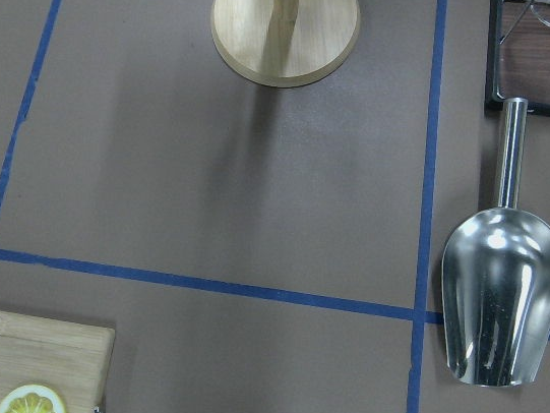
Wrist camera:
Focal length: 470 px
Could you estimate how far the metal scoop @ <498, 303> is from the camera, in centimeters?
38.6 centimetres
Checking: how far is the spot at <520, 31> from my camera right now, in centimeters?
46.8 centimetres
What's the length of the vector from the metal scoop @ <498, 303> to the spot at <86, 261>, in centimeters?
35.6 centimetres
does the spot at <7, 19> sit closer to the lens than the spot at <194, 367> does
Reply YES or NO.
NO
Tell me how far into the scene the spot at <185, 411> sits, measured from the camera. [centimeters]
39.8 centimetres
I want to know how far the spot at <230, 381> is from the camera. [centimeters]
40.3 centimetres
